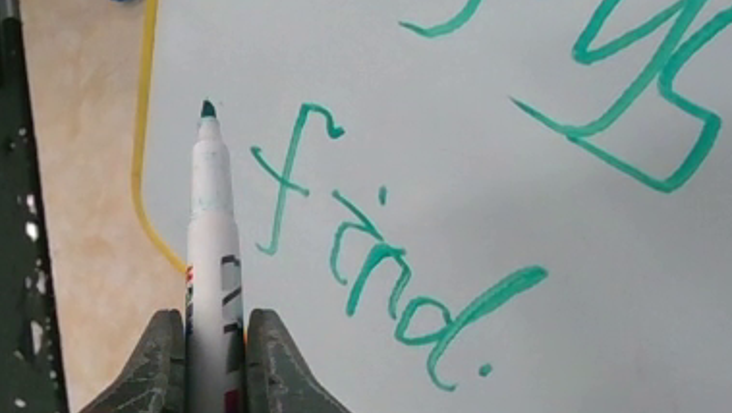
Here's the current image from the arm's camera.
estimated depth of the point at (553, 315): 10 inches
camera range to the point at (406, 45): 10 inches
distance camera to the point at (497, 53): 9 inches
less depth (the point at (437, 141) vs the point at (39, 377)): the point at (437, 141)
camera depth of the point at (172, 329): 5 inches
